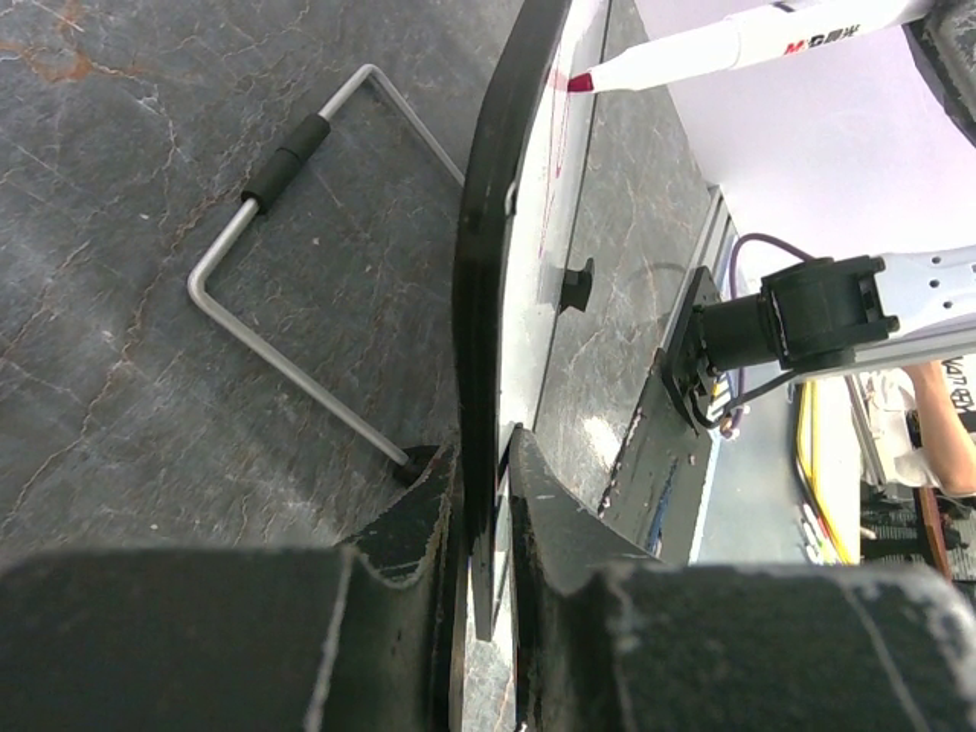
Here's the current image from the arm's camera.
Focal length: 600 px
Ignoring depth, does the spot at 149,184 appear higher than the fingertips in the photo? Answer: yes
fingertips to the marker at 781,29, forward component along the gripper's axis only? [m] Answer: 0.043
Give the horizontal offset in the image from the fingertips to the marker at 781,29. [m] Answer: right 0.058
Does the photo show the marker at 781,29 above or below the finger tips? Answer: above
